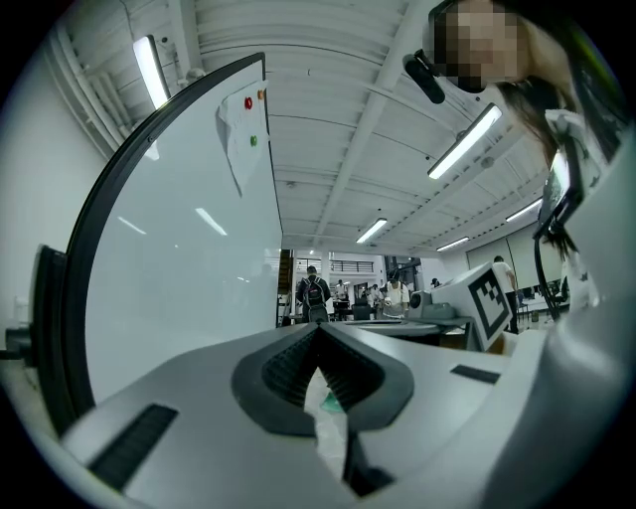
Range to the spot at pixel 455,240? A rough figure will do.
around 3.0 metres
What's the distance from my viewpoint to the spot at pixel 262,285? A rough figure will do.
around 0.7 metres
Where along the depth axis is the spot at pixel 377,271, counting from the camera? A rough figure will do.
around 3.4 metres
